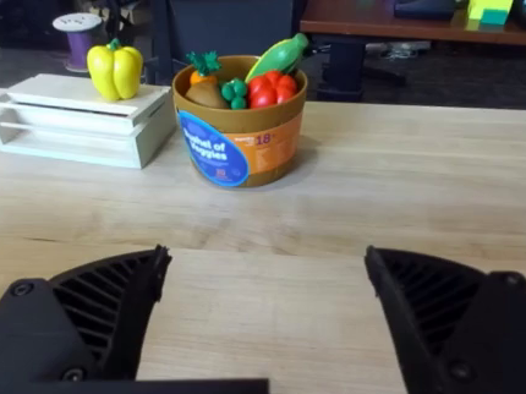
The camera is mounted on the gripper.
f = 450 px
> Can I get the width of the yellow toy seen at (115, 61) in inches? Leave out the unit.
2.3
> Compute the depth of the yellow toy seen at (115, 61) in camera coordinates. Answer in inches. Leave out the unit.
19.2
